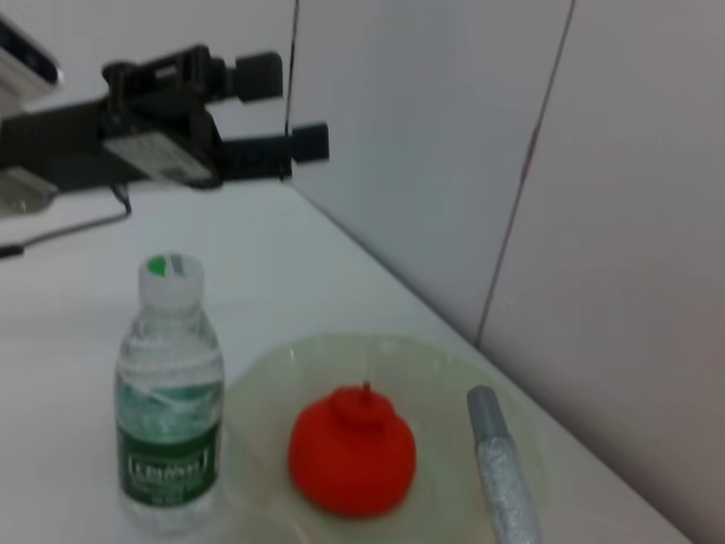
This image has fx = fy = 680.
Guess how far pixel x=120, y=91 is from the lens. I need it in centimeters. ~30.3 centimeters
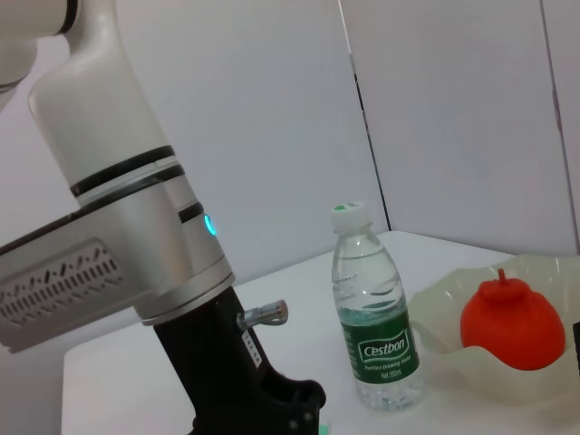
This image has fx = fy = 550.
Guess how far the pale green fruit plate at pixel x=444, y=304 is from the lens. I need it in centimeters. ~55.5 centimeters
